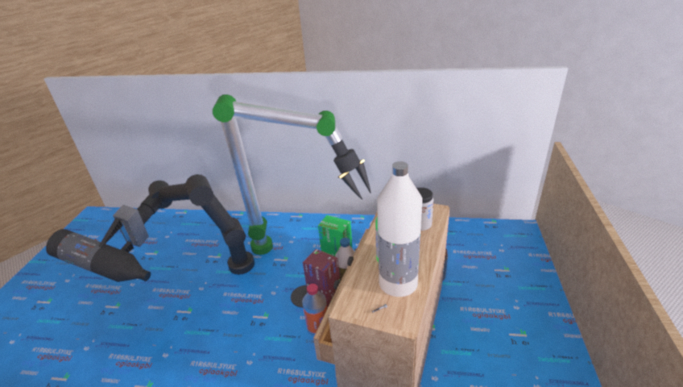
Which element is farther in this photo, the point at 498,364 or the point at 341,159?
the point at 341,159

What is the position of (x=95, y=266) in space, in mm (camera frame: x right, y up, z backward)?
(-705, -209, -1191)

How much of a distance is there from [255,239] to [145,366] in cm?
51.8

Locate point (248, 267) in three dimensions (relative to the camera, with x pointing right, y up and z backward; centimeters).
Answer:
(-32.6, -25.8, -145.8)

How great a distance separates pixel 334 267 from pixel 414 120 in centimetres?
66.3

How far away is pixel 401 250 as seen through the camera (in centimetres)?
84.0

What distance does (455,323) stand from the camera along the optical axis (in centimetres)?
123.8

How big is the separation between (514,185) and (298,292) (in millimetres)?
943

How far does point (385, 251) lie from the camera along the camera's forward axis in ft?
2.82

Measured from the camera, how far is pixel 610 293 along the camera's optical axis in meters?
1.02

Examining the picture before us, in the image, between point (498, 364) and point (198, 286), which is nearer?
point (498, 364)

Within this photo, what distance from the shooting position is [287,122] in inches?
51.47

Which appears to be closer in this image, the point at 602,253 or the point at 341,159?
the point at 602,253

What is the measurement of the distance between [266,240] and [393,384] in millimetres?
768

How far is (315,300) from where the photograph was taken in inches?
45.80

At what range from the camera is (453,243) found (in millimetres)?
1526

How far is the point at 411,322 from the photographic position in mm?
861

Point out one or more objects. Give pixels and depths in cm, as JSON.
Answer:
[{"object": "box", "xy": [333, 234], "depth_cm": 139.4}, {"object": "bottle", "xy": [399, 233], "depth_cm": 81.5}]
